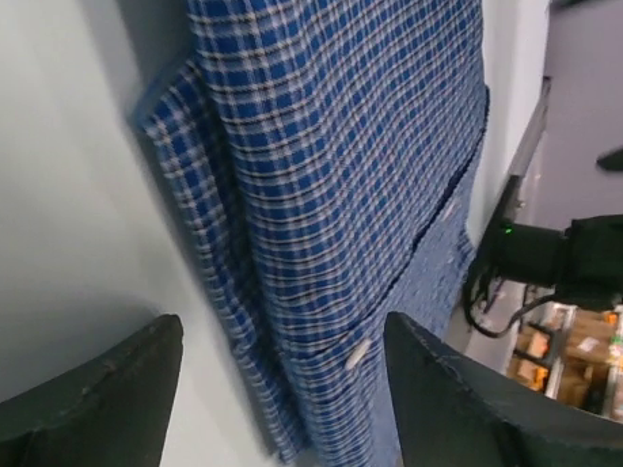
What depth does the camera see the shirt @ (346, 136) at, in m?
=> roughly 0.148 meters
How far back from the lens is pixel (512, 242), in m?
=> roughly 0.556 meters
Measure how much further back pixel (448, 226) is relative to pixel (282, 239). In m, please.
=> roughly 0.120 meters
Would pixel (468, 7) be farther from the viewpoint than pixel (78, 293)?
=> yes
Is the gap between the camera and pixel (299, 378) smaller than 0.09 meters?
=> no
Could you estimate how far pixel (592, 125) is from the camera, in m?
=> roughly 0.775 meters
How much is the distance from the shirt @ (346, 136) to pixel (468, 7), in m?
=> roughly 0.101 meters
